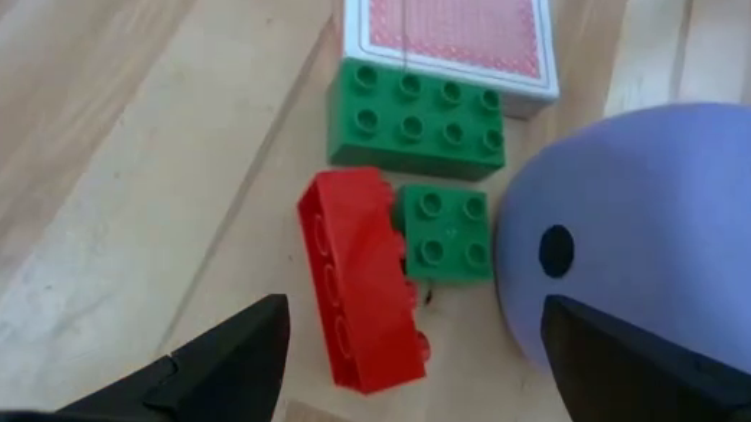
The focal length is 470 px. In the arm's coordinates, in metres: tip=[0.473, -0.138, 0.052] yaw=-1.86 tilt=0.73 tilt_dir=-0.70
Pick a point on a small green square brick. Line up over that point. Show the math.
Small green square brick: at (449, 234)
Going straight down, the gripper lands at: (385, 328)
Gap right in the picture ≈ 0.025 m
Gap up in the picture ≈ 0.034 m
Picture right, in the arm's axes = (cos(yaw), sin(yaw)) = (cos(-1.86), sin(-1.86)) = (-0.285, -0.958)
Picture up, in the arm's axes = (-sin(yaw), cos(yaw)) = (0.958, -0.285)
Move = gap right · picture right + gap up · picture up = 0.025 · (-0.285, -0.958) + 0.034 · (0.958, -0.285) = (0.025, -0.034) m
Goal = tip + move = (0.473, -0.138) + (0.025, -0.034) = (0.498, -0.172) m
Length of the move = √(0.025² + (-0.034)²) = 0.042 m
Lined up already (within 0.02 m)? 0.042 ≥ 0.02, so no
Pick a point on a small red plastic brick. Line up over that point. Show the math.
Small red plastic brick: at (359, 301)
Going straight down, the gripper lands at: (385, 328)
Gap right in the picture ≈ -0.009 m
Gap up in the picture ≈ 0.008 m
Picture right, in the arm's axes = (cos(yaw), sin(yaw)) = (cos(-1.86), sin(-1.86)) = (-0.285, -0.958)
Picture up, in the arm's axes = (-sin(yaw), cos(yaw)) = (0.958, -0.285)
Move = gap right · picture right + gap up · picture up = -0.009 · (-0.285, -0.958) + 0.008 · (0.958, -0.285) = (0.010, 0.006) m
Goal = tip + move = (0.473, -0.138) + (0.010, 0.006) = (0.483, -0.132) m
Length of the move = √(0.010² + 0.006²) = 0.012 m
Lined up already (within 0.02 m)? 0.012 < 0.02, so yes
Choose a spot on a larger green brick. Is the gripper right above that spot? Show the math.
Larger green brick: at (418, 111)
Going straight down, the gripper lands at: (385, 328)
Gap right in the picture ≈ 0.015 m
Gap up in the picture ≈ 0.077 m
Picture right, in the arm's axes = (cos(yaw), sin(yaw)) = (cos(-1.86), sin(-1.86)) = (-0.285, -0.958)
Picture up, in the arm's axes = (-sin(yaw), cos(yaw)) = (0.958, -0.285)
Move = gap right · picture right + gap up · picture up = 0.015 · (-0.285, -0.958) + 0.077 · (0.958, -0.285) = (0.069, -0.036) m
Goal = tip + move = (0.473, -0.138) + (0.069, -0.036) = (0.542, -0.174) m
Length of the move = √(0.069² + (-0.036)²) = 0.078 m
Lined up (within 0.02 m)? 0.078 ≥ 0.02, so no
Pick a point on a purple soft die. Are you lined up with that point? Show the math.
Purple soft die: at (679, 223)
Going straight down, the gripper lands at: (385, 328)
Gap right in the picture ≈ 0.062 m
Gap up in the picture ≈ 0.024 m
Picture right, in the arm's axes = (cos(yaw), sin(yaw)) = (cos(-1.86), sin(-1.86)) = (-0.285, -0.958)
Picture up, in the arm's axes = (-sin(yaw), cos(yaw)) = (0.958, -0.285)
Move = gap right · picture right + gap up · picture up = 0.062 · (-0.285, -0.958) + 0.024 · (0.958, -0.285) = (0.005, -0.066) m
Goal = tip + move = (0.473, -0.138) + (0.005, -0.066) = (0.478, -0.204) m
Length of the move = √(0.005² + (-0.066)²) = 0.066 m
Lined up (within 0.02 m)? 0.066 ≥ 0.02, so no
